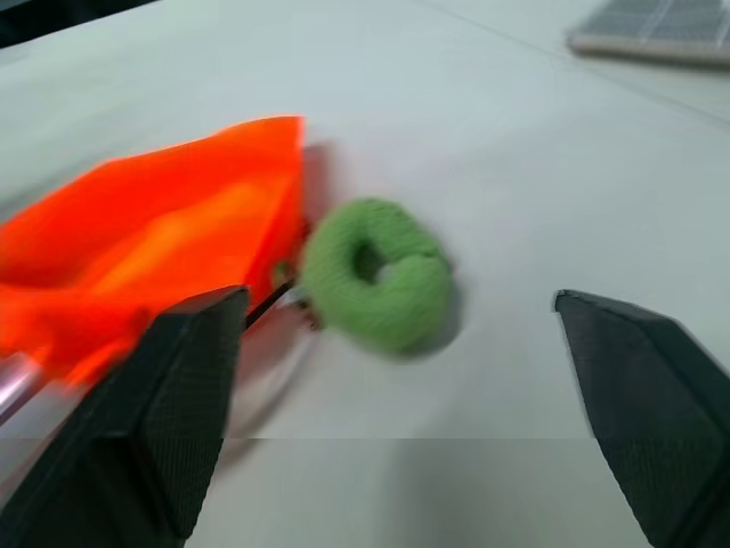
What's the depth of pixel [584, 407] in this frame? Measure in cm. approximately 8.9 cm
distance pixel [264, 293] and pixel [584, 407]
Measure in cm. approximately 12.7 cm
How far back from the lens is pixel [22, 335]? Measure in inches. approximately 5.7 in
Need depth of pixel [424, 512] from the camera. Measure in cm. approximately 11.2 cm
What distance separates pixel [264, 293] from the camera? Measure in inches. approximately 7.2 in
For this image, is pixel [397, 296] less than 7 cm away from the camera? no
